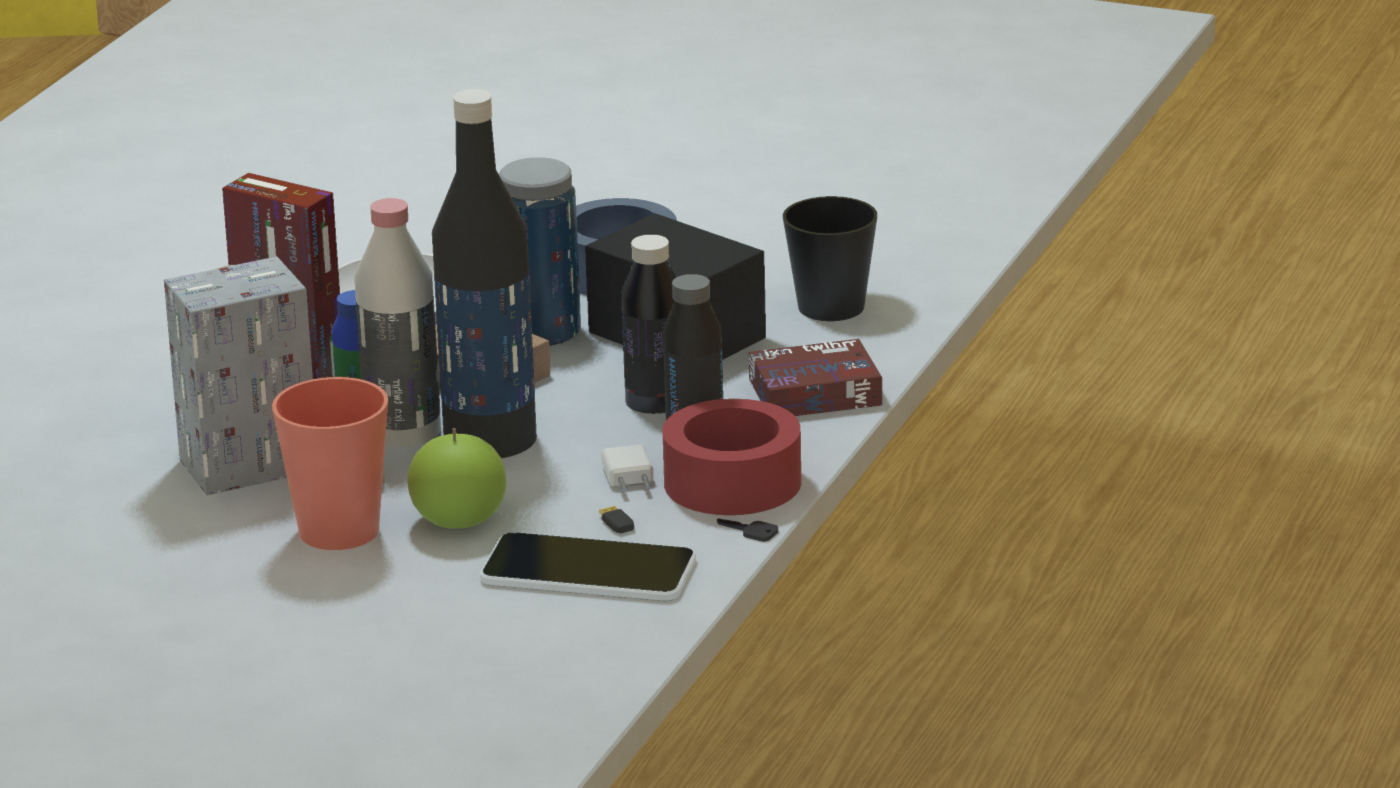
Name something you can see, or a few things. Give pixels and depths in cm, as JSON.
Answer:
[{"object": "bottle", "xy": [483, 294], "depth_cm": 342.1}, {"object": "box", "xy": [816, 377], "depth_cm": 354.4}]

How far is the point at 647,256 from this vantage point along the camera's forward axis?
3.500 metres

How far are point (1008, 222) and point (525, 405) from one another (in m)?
0.599

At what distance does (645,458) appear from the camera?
3.443 m

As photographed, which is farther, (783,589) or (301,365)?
(783,589)

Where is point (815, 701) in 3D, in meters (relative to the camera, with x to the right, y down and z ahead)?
(0.121, 0.323, 4.528)

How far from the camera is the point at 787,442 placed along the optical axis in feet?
11.134

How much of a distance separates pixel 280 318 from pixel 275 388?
0.198ft

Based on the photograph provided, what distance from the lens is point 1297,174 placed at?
5.730m

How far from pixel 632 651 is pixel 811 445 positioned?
0.358 metres

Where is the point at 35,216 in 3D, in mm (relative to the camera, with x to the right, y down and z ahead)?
(-608, -162, 3946)

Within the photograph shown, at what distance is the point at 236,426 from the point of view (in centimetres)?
342.8

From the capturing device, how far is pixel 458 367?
11.337 feet

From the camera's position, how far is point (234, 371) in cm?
340.7

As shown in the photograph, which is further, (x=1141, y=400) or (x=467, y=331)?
(x=1141, y=400)

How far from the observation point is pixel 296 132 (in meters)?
4.109

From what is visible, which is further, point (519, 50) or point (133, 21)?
point (133, 21)

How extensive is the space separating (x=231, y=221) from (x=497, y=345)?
29.0 cm
